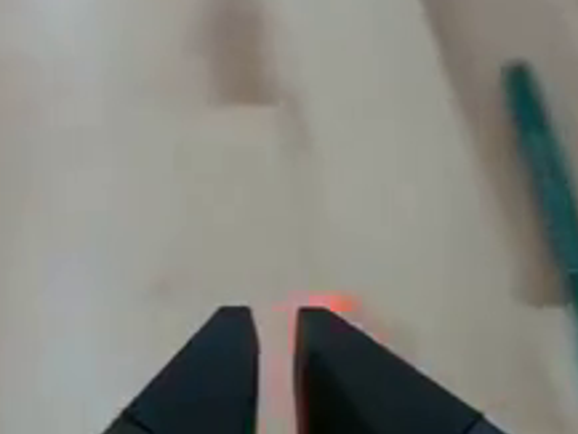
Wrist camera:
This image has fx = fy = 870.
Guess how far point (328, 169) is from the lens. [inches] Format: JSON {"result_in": 7.5}
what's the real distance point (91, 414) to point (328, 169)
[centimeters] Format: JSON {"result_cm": 7.4}
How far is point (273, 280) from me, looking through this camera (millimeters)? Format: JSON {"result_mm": 175}
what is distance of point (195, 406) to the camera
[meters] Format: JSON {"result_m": 0.076}
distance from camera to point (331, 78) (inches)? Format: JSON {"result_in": 8.1}
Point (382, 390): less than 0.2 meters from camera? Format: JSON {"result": true}
